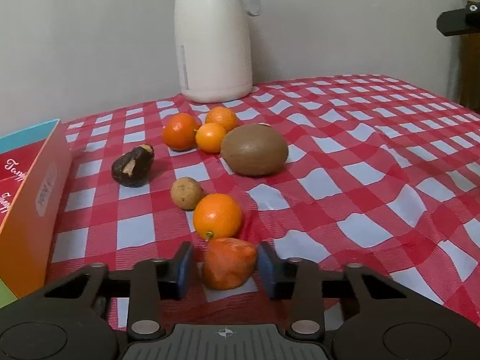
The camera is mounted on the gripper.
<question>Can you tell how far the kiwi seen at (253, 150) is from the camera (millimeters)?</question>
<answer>229</answer>
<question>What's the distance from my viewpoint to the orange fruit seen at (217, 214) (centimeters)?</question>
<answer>17.2</answer>
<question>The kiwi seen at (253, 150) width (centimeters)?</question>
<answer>5.9</answer>
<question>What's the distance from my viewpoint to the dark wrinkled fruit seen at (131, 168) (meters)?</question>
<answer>0.235</answer>
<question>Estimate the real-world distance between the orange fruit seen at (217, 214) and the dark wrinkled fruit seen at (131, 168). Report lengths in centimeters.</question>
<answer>10.6</answer>
